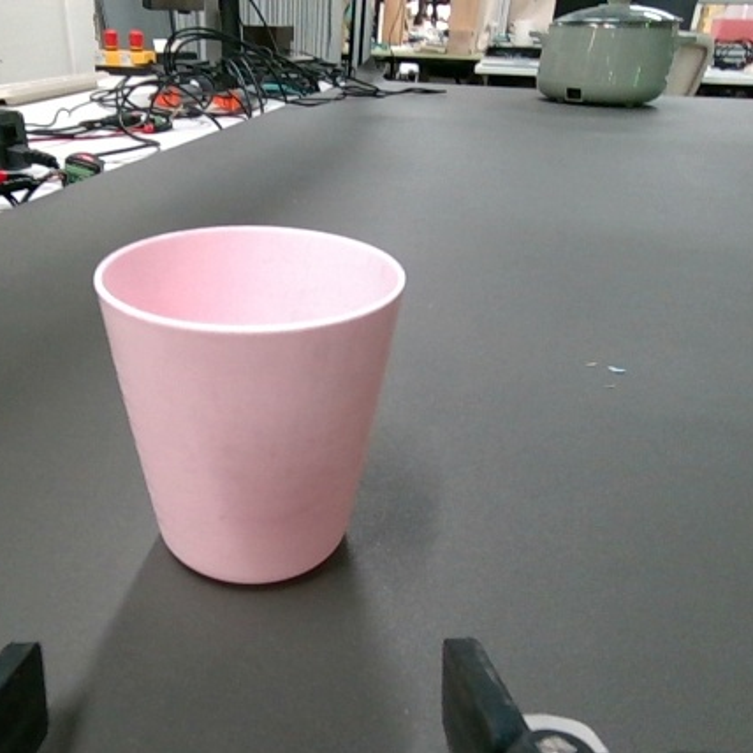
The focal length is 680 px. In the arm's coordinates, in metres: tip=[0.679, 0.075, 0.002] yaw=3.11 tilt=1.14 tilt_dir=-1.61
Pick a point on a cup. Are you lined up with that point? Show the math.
Cup: at (252, 403)
Spot straight below the gripper: (248, 687)
Offset right in the image ~ 0.002 m
Offset up in the image ~ 0.020 m
Image right, in the arm's axes = (cos(yaw), sin(yaw)) = (cos(3.11), sin(3.11)) = (-1.000, 0.032)
Image up, in the arm's axes = (-sin(yaw), cos(yaw)) = (-0.032, -1.000)
Move = offset right * image right + offset up * image up = 0.002 * (-1.000, 0.032) + 0.020 * (-0.032, -1.000) = (-0.003, -0.020) m
New position = tip + move = (0.679, 0.075) + (-0.003, -0.020) = (0.676, 0.055) m
Length of the move = sqrt((-0.003)**2 + (-0.020)**2) = 0.02022 m
Lined up (within 0.02 m)? 0.02022 >= 0.02, so no
